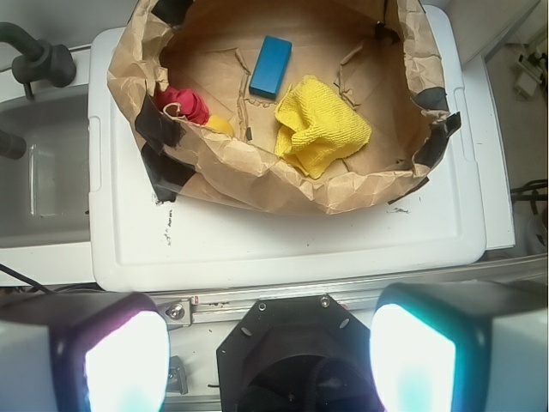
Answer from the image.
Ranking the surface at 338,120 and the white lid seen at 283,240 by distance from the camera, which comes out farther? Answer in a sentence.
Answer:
It would be the white lid seen at 283,240.
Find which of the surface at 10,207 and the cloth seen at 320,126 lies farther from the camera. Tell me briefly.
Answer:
Looks like the surface at 10,207.
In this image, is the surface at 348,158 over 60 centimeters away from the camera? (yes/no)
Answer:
No.
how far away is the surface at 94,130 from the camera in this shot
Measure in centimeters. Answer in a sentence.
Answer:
The surface at 94,130 sits about 31.4 centimeters away.
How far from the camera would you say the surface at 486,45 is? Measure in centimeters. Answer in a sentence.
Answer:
The depth is 26.5 centimeters.
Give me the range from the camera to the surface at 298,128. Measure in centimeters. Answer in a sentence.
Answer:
I'd say 25.5 centimeters.
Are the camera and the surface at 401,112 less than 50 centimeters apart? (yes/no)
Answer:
Yes.
